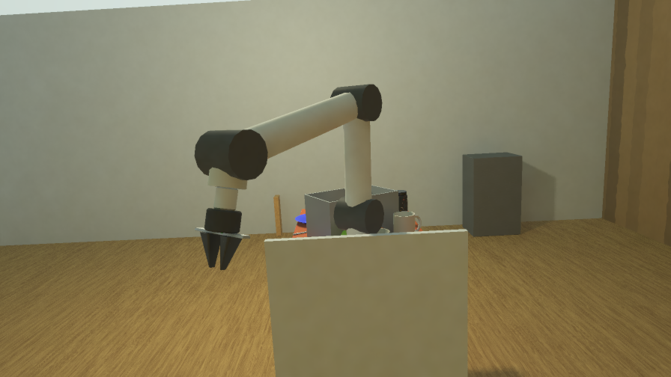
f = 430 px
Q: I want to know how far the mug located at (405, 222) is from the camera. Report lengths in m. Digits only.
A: 1.53
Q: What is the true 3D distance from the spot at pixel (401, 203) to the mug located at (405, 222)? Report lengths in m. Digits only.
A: 0.34
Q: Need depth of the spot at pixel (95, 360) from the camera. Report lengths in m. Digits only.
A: 2.44
